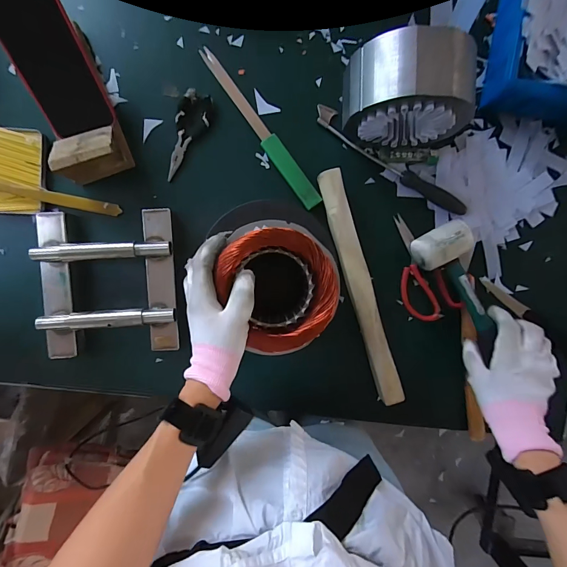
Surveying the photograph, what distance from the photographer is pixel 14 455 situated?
77.6cm

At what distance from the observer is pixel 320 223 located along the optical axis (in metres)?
0.486

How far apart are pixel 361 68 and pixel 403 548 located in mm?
495

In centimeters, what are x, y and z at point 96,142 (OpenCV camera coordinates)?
(-23.4, -17.7, 42.1)

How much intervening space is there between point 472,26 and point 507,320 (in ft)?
1.396

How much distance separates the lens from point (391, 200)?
0.498 meters

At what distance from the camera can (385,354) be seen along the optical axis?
1.553 ft

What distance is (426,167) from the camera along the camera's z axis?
49.2cm

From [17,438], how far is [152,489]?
2.386 ft

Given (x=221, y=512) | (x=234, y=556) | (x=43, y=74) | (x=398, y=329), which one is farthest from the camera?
(x=398, y=329)

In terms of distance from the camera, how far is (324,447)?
0.397 meters

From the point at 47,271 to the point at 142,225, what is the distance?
141mm

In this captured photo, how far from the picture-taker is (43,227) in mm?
453

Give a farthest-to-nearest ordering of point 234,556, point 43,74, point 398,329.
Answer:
point 398,329
point 43,74
point 234,556

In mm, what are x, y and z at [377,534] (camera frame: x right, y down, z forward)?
(87, 232, 311)

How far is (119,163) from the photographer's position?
45.2cm

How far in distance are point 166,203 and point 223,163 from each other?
0.326 ft

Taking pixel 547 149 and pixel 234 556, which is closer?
pixel 234 556

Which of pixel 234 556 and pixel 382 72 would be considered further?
pixel 382 72

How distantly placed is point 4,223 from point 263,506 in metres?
0.500

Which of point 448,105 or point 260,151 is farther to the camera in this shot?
point 260,151

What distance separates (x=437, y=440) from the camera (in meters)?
1.270

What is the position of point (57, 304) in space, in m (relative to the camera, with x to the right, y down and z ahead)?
(-0.312, 0.029, 0.464)
